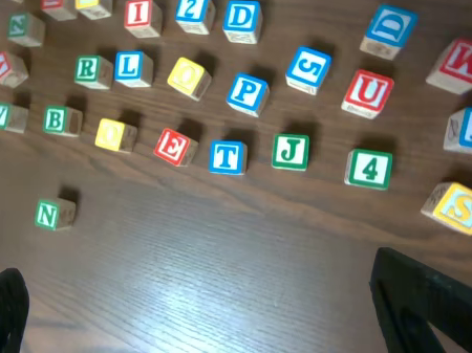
Looking at the wrist feed, should the fingers be moved up or down to point at the red-lettered cube at <467, 60>? up
Figure out the distance from the fingertips to the small wooden cube at <455, 206>. approximately 26.3 cm
Please say distance from gripper finger tip until the yellow block at <110, 129>. approximately 28.4 cm
Which way should the end effector shift to line up with the red-lettered cube at <467, 60>, left or right? right
How much does the wrist need to advance for the fingertips to be even with the red-lettered cube at <467, 60>? approximately 20.0 cm
